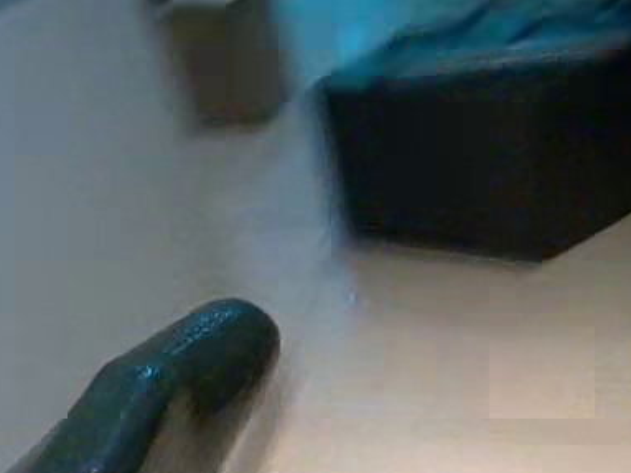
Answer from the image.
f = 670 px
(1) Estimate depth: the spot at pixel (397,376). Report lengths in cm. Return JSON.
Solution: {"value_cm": 89}
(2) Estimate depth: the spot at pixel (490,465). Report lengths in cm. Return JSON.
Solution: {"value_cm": 76}
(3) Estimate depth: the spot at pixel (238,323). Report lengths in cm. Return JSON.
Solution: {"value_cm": 10}
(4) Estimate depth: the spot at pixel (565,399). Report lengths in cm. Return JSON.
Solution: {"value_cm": 81}
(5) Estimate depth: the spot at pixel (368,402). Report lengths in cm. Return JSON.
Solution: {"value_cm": 87}
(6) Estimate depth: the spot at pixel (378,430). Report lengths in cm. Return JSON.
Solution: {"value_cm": 83}
